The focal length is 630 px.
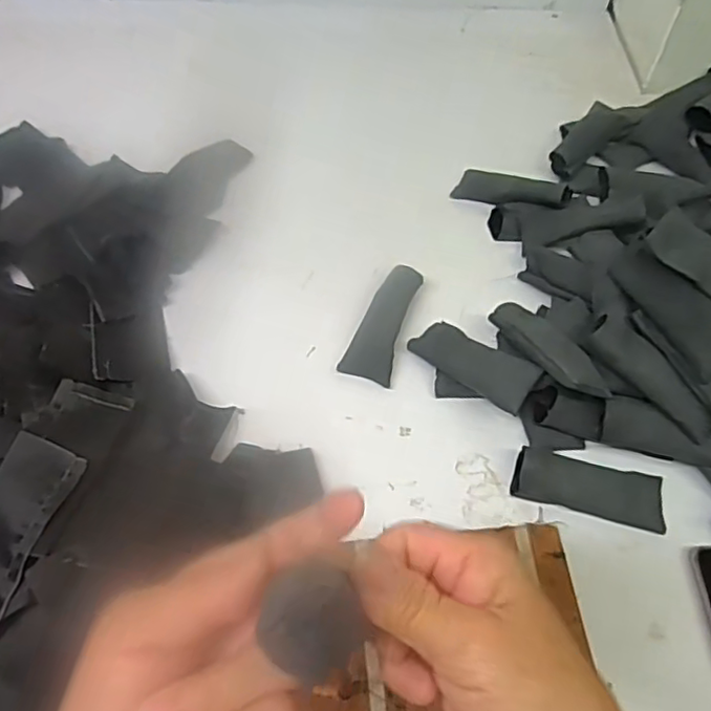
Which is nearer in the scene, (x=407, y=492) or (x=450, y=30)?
(x=407, y=492)

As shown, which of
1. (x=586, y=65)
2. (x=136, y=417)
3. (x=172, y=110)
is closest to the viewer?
(x=136, y=417)

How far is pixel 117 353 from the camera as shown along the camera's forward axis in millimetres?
487

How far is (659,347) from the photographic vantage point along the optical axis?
1.436ft

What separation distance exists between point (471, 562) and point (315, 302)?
0.35 m

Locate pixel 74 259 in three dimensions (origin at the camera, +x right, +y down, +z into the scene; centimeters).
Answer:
(-24.4, -8.4, 54.8)

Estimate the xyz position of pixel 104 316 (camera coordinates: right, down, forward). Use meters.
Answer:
(-0.204, -0.032, 0.511)

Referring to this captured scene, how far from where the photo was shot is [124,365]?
483 millimetres

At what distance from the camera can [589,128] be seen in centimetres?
63.5

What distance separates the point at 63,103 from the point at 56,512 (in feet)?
1.59

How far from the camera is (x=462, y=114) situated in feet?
2.36

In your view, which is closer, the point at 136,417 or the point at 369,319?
the point at 136,417

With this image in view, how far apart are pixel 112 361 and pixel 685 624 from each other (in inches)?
17.30

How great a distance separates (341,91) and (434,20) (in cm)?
18.4

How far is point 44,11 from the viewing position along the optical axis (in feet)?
2.63

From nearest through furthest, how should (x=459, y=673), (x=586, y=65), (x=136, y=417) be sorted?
1. (x=459, y=673)
2. (x=136, y=417)
3. (x=586, y=65)

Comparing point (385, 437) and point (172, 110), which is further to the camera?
point (172, 110)

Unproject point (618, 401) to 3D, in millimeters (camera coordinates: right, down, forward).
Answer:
(185, 32, 444)

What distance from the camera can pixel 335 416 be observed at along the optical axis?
486 mm

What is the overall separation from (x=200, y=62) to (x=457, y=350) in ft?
1.60

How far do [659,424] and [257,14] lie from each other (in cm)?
67.7

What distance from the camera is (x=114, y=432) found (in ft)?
1.42

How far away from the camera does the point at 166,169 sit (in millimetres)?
629
